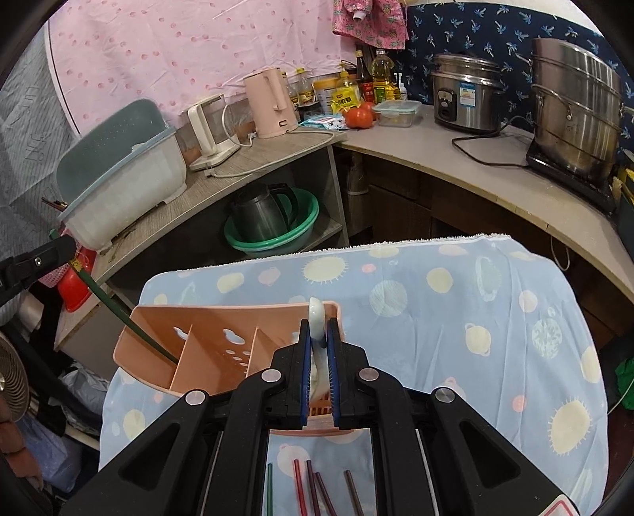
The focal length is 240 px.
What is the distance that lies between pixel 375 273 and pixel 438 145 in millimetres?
472

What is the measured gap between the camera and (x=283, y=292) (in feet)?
1.102

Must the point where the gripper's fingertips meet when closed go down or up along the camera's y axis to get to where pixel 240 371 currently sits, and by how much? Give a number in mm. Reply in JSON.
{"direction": "down", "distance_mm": 72}

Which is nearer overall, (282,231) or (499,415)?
(499,415)

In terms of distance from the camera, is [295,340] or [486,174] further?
[486,174]

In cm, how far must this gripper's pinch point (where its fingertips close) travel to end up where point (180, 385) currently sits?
11.9

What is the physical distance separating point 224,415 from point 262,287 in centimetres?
29.5

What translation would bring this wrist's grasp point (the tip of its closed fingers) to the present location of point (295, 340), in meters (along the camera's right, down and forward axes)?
(-0.018, 0.017, 0.043)

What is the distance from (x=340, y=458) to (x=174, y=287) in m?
0.381

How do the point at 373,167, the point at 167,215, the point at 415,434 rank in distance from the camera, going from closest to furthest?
1. the point at 415,434
2. the point at 167,215
3. the point at 373,167

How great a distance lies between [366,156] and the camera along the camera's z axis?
0.764m

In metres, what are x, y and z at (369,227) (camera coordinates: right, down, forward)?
(0.226, -0.175, 1.076)

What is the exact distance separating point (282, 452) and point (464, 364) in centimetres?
21.2

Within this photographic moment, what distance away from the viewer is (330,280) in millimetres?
332

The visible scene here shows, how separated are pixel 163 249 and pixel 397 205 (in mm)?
855

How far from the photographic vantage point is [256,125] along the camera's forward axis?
2.463 ft

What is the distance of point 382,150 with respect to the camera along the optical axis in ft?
1.849

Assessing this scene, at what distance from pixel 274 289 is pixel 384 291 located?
0.499 ft

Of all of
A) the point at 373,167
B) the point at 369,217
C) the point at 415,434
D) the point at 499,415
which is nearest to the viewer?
the point at 415,434

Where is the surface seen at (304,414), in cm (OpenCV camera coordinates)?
(-0.4, 4.3, 6.2)

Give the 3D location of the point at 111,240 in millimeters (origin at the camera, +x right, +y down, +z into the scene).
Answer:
(-596, -77, 517)

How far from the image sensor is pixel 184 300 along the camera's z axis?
36.4cm

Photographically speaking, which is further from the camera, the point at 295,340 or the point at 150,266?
the point at 150,266

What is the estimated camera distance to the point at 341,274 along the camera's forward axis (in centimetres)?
33.3

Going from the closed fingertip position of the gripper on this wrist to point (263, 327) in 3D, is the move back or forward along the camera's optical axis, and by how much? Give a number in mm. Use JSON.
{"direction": "forward", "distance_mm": 36}

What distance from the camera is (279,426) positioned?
0.062 meters

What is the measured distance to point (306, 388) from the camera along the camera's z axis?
7.2cm
